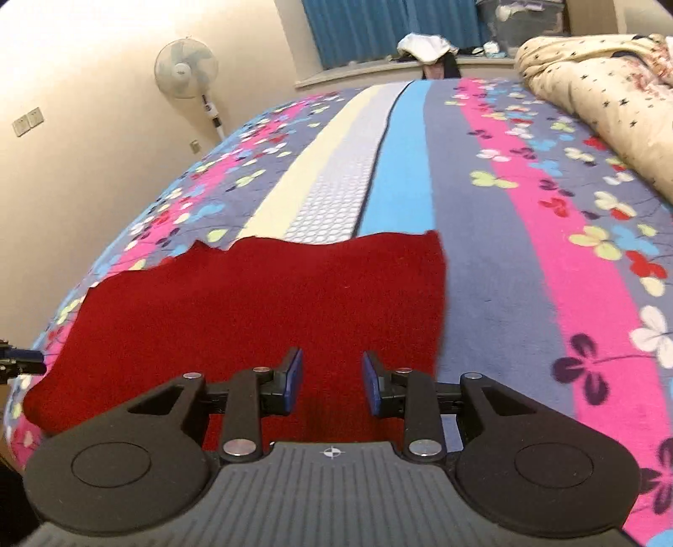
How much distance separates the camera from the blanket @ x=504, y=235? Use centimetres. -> Its depth is about 34.1 cm.
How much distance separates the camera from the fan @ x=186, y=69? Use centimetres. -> Its depth is about 149.3 cm.
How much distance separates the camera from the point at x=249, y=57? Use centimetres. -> Its depth is about 170.4 cm.
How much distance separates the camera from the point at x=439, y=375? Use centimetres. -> Its depth is about 23.7 cm.
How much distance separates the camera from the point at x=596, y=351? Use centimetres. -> Its depth is about 20.3 cm.
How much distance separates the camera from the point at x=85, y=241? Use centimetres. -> Its depth is about 124.6 cm.
